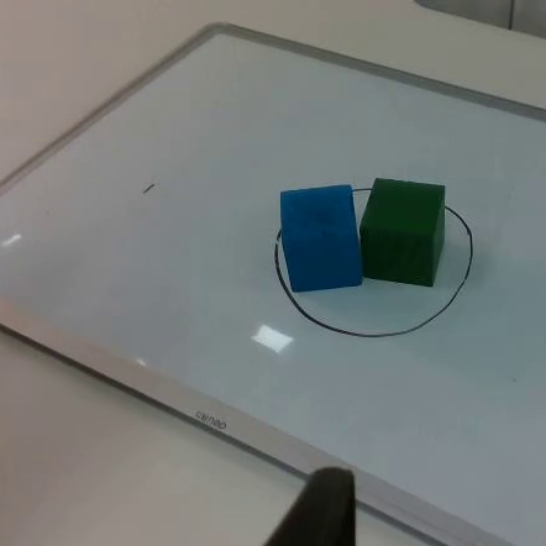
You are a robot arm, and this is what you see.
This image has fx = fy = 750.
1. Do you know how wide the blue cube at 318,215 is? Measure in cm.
4.7 centimetres
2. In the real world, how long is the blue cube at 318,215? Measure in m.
0.068 metres
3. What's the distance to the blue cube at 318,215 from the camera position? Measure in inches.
19.3 inches
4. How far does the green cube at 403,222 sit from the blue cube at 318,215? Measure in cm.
5.6 centimetres
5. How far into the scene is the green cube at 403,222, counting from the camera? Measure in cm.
48.2 centimetres
